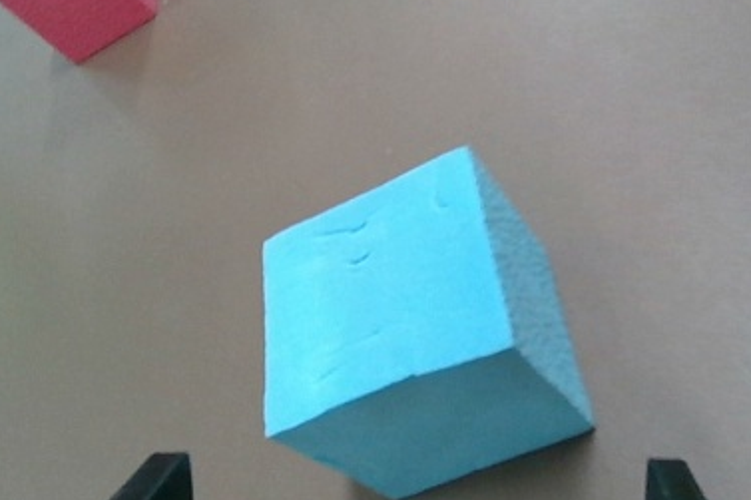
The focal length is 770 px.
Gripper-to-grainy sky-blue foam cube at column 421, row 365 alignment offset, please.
Roughly 0.1 cm left and 2.1 cm up.

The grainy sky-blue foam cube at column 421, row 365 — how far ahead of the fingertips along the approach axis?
The grainy sky-blue foam cube at column 421, row 365: 0.8 cm.

